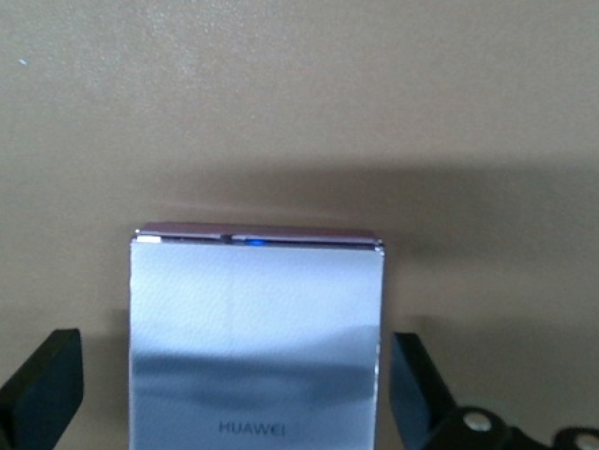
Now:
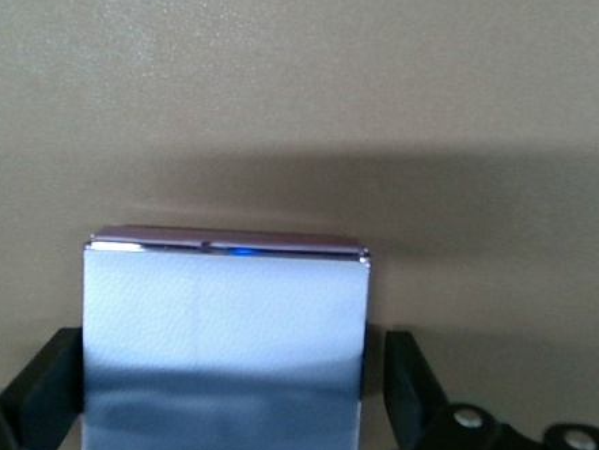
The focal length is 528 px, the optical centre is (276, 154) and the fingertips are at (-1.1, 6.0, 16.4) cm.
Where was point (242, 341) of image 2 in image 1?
[272, 322]
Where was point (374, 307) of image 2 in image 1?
[389, 294]
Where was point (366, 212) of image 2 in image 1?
[383, 208]
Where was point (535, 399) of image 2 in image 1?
[541, 383]
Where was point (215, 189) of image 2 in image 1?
[250, 189]
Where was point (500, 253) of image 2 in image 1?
[506, 245]
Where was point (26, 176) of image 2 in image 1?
[82, 177]
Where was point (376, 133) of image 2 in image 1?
[395, 138]
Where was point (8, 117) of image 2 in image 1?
[66, 125]
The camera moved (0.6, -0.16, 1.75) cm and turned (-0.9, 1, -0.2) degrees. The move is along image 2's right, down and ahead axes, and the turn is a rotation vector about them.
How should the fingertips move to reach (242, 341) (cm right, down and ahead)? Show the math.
Same point in image 1: (272, 322)
Lens distortion: small
Without the rotation = (272, 322) rotated by (0.9, -1, 0.2) degrees = (262, 313)
Parallax in y = 313 - 341 = -28 px
Pixels from centre = 313 - 154 = 159 px
Depth = (focal length · move down - pixels from centre · move ahead) / parallax = (528 · (-0.16) - 159 · 1.75) / (-28) = (-84.48 - 278.25) / (-28) = -362.73 / (-28) = 13.0 cm
Right of the camera = (x - centre x) · depth / focal length = (242 - 276) · 13.0 / 528 = -0.8 cm
Down from the camera = (y - centre y) · depth / focal length = (341 - 154) · 13.0 / 528 = 4.6 cm
Offset = (right, down, depth) - fingertips = (-0.8, 4.6, 13.0) - (-1.1, 6.0, 16.4) = (0.3, -1.4, -3.4) cm
Between the fingers? maybe
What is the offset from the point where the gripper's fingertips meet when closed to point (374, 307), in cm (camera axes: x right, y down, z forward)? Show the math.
Same point in image 1: (389, 294)
Lens distortion: small
Without the rotation = (389, 294) rotated by (0.9, -1, 0.2) degrees = (378, 285)
Parallax in y = 285 - 307 = -22 px
Pixels from centre = 285 - 154 = 131 px
Depth = (focal length · move down - pixels from centre · move ahead) / parallax = (528 · (-0.16) - 131 · 1.75) / (-22) = (-84.48 - 229.25) / (-22) = -313.73 / (-22) = 14.3 cm
Right of the camera = (x - centre x) · depth / focal length = (374 - 276) · 14.3 / 528 = 2.7 cm
Down from the camera = (y - centre y) · depth / focal length = (307 - 154) · 14.3 / 528 = 4.1 cm
Offset = (right, down, depth) - fingertips = (2.7, 4.1, 14.3) - (-1.1, 6.0, 16.4) = (3.8, -1.9, -2.1) cm
Between the fingers? no
